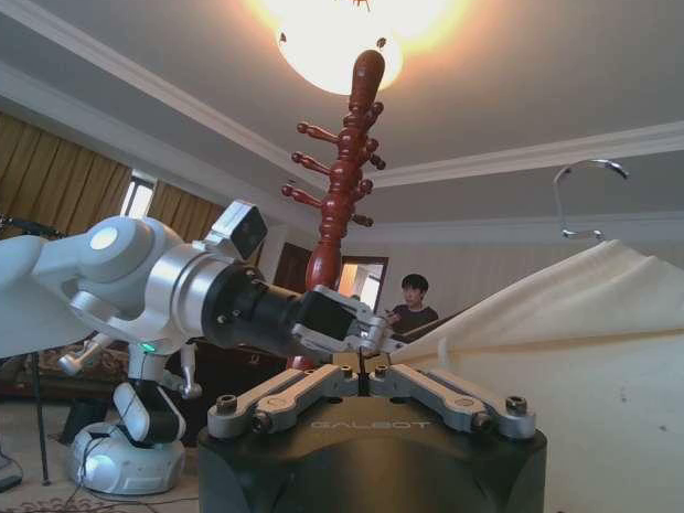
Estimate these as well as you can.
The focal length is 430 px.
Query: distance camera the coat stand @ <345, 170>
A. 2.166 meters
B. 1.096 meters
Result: B. 1.096 meters
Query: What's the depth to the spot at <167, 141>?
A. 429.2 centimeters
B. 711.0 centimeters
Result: A. 429.2 centimeters
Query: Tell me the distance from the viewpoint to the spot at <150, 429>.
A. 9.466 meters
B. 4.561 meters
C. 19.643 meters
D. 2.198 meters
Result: D. 2.198 meters
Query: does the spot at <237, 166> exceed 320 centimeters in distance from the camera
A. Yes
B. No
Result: A. Yes
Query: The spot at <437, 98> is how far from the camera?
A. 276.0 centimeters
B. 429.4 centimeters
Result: A. 276.0 centimeters
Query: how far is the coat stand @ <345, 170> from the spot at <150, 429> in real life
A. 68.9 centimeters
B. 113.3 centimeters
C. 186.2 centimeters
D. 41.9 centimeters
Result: C. 186.2 centimeters
